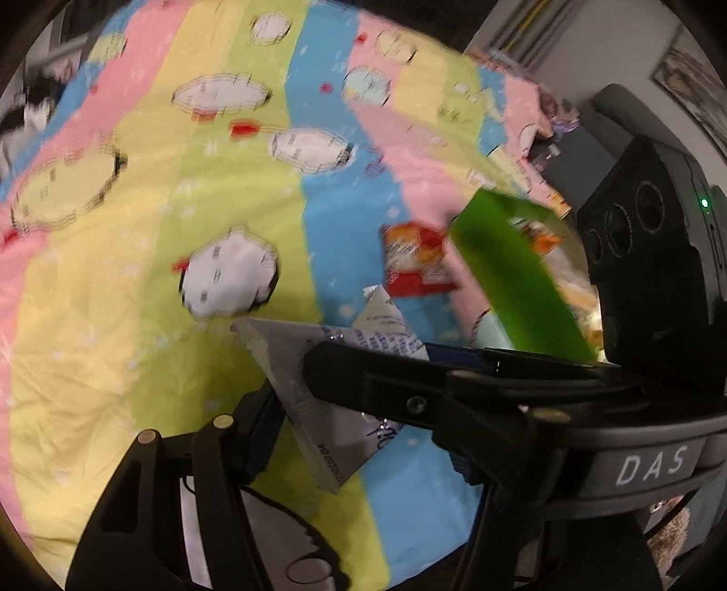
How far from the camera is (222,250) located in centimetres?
17.3

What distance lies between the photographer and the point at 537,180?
64.9 cm

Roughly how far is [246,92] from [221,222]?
1.024ft

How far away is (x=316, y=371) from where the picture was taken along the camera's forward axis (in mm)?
79

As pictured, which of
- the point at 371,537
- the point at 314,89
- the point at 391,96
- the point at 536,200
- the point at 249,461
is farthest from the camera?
the point at 536,200

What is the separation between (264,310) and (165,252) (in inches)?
3.45

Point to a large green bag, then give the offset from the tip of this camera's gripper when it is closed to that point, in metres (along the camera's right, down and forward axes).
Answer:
[513,282], offset (0.132, -0.048, 0.090)

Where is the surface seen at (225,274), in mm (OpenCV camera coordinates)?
(-93, -15, 170)

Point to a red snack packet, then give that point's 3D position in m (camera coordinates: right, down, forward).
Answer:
[418, 259], at (0.045, -0.031, 0.225)

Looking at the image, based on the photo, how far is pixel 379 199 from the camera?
0.908 feet

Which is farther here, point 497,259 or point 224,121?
point 224,121

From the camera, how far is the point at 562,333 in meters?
0.180

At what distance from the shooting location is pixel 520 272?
212 millimetres

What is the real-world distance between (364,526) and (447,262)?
9.04 inches

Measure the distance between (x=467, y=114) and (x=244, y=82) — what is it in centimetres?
50.4

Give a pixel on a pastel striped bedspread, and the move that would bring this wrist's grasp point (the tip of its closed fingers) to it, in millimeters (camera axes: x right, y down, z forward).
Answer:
[204,227], offset (-120, -88, 51)

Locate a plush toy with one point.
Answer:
(668, 532)

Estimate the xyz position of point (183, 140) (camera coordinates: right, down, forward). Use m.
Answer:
(-0.197, -0.171, 0.220)

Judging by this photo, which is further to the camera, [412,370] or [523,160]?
[523,160]

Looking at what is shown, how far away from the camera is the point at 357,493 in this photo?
0.122m

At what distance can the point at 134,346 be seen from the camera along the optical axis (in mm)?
119
